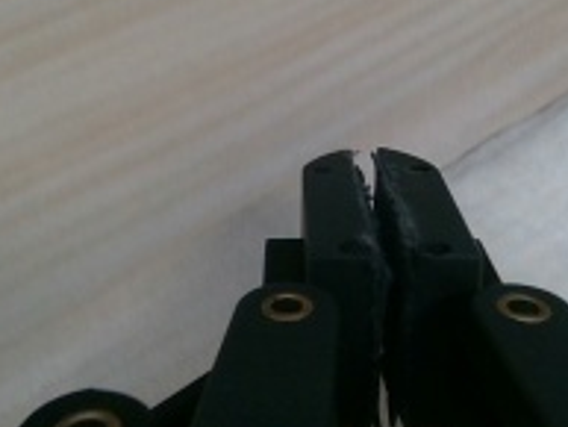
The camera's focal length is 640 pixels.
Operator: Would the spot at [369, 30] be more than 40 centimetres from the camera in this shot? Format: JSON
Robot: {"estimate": false}
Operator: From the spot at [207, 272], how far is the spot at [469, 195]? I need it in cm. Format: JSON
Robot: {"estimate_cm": 5.3}
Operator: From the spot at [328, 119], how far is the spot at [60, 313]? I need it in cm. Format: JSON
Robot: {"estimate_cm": 6.4}
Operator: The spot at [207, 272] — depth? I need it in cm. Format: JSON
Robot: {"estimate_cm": 11.9}
